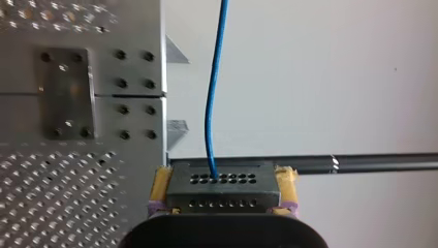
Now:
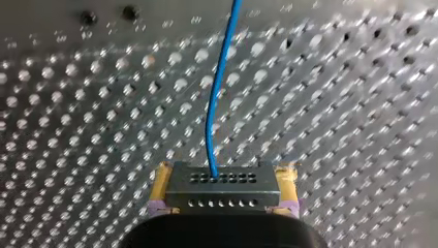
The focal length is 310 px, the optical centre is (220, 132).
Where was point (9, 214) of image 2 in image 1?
out of view
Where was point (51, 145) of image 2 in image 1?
out of view
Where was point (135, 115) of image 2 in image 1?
out of view
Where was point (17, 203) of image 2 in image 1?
out of view
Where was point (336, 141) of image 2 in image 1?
[63, 222]
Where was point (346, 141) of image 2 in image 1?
[70, 222]
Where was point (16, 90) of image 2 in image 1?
out of view
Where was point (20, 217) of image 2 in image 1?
out of view
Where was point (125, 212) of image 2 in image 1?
out of view
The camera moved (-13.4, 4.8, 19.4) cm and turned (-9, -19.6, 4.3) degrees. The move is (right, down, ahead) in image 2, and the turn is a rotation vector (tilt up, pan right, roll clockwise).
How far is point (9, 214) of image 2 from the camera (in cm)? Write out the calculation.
Same point in image 1: out of view, so can't triangulate
Depth ≈ 30.9 cm
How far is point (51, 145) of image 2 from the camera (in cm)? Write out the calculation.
Same point in image 1: out of view, so can't triangulate
Depth ≈ 26.6 cm
